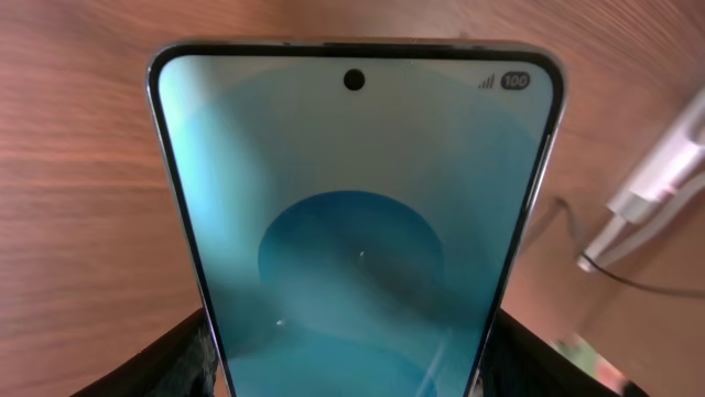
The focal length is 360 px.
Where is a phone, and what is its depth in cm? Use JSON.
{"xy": [356, 152], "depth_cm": 6.4}
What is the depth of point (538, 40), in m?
0.198
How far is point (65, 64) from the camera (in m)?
0.109
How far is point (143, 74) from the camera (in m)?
0.121
